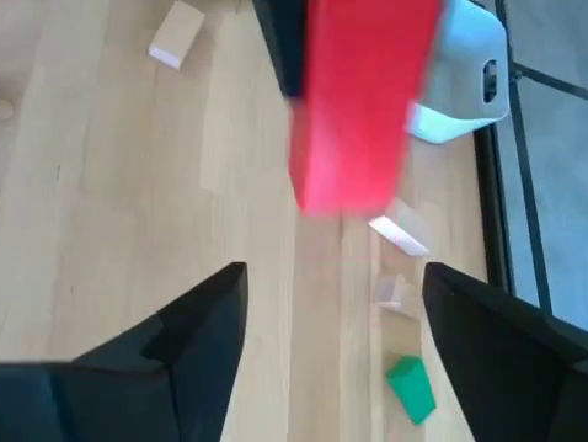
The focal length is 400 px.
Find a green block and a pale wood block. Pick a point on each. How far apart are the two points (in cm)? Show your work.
Green block: pixel (407, 376), depth: about 36.3 cm
Pale wood block: pixel (180, 26), depth: about 38.0 cm
Offset in the image plane: about 39.3 cm
Depth offset = 38.0 - 36.3 = 1.7 cm
Total distance = sqrt(offset in the image plane^2 + depth offset^2) = sqrt(39.3^2 + 1.7^2) = 39.3 cm
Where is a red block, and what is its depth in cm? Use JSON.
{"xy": [372, 36], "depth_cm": 9.8}
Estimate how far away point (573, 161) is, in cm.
203.1
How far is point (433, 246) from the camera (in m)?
0.441
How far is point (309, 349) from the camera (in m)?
0.355
